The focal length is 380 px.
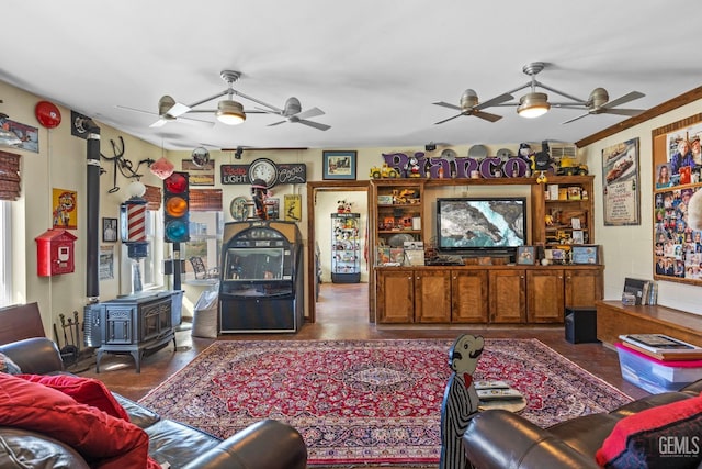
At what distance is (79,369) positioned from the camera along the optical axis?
3529 millimetres

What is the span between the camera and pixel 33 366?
216cm

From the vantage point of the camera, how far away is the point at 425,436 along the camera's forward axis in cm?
230

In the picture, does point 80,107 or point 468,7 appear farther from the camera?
point 80,107

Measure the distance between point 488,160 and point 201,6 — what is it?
165 inches

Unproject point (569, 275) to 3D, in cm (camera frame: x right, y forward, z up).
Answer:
(283, 485, -52)

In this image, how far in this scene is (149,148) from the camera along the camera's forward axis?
5121mm

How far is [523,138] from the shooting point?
5.05 metres

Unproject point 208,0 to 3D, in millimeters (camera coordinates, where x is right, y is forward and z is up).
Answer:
(-783, 2068, 1288)

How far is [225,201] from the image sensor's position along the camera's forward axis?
217 inches

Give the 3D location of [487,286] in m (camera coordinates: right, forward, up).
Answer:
(1.78, 4.89, -0.67)

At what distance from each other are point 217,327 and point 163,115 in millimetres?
2748

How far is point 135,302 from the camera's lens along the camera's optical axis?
348cm

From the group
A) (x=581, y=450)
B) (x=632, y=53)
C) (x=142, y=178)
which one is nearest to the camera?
(x=581, y=450)

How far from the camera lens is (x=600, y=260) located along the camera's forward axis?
4.90 m

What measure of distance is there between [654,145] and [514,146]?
5.48 ft

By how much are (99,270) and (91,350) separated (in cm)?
86

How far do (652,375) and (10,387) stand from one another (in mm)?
3824

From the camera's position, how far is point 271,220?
16.9 feet

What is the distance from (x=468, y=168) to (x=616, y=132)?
1742 mm

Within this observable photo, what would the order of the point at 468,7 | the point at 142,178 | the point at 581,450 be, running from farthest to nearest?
the point at 142,178 → the point at 468,7 → the point at 581,450

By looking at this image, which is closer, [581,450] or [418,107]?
[581,450]

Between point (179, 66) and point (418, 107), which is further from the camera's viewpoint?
point (418, 107)
